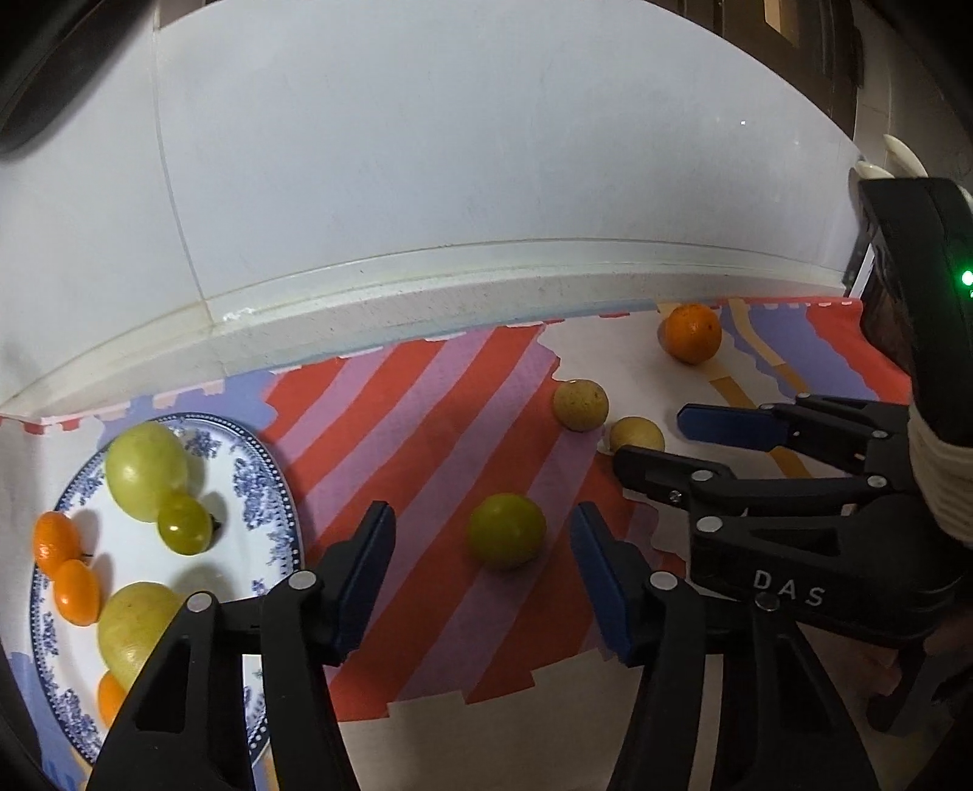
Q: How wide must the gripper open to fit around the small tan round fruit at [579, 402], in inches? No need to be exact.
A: 1 inch
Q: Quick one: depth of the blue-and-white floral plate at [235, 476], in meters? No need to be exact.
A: 0.15 meters
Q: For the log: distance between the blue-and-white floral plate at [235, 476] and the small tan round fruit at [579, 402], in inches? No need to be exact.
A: 7 inches
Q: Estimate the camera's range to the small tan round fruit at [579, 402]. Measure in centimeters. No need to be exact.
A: 18 centimeters
